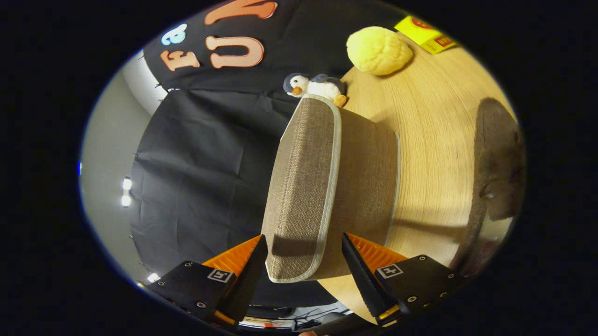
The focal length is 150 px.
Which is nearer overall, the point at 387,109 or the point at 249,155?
the point at 387,109

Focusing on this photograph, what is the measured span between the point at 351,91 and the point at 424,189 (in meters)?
0.401

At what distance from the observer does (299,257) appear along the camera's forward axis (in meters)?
0.127

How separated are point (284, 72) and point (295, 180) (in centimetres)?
80.4

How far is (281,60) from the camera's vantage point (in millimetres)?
531

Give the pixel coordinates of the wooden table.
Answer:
(439,116)

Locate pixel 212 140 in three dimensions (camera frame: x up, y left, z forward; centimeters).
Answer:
(23.7, 56.0, 79.6)

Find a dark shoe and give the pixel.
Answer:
(500, 163)

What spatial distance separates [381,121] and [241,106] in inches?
34.94

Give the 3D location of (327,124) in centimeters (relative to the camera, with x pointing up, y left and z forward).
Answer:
(5.8, -2.4, 14.9)

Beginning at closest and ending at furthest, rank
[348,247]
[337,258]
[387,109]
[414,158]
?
[348,247], [337,258], [414,158], [387,109]

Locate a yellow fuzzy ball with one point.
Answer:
[380,50]

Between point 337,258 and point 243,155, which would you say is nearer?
point 337,258

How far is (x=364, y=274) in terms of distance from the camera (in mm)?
73

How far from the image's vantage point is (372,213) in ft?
0.600

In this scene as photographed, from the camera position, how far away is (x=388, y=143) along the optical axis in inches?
8.31

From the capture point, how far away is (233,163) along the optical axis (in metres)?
0.805

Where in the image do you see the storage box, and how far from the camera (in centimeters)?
[369,187], 18.4 centimeters

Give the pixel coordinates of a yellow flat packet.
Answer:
(427, 35)

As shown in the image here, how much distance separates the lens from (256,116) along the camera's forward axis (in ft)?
2.864

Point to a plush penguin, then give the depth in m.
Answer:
(315, 86), 0.399 m

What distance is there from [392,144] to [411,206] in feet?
0.376

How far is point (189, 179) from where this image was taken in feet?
2.346
